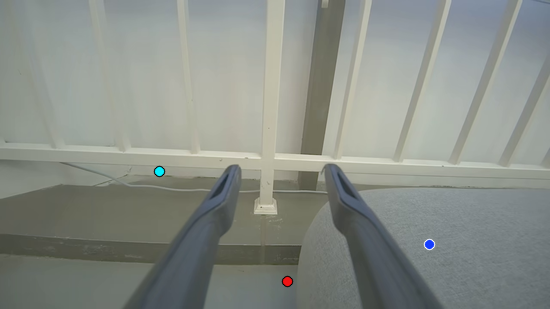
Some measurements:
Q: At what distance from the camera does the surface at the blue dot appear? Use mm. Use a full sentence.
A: The estimated depth of the surface at the blue dot from the camera is 216 mm.
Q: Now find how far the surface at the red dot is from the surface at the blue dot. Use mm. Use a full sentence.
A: A straight line from the surface at the blue dot to the surface at the red dot would be 402 mm long.
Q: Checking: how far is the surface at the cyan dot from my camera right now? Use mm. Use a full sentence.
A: From the viewpoint of this photo, the surface at the cyan dot is 869 mm away.
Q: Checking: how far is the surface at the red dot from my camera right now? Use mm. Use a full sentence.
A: Measured from the camera, the surface at the red dot is 525 mm away.
